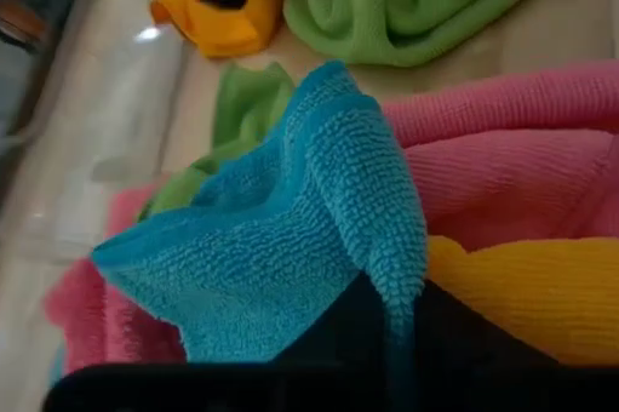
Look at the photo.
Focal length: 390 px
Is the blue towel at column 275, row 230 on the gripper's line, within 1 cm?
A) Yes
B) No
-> B
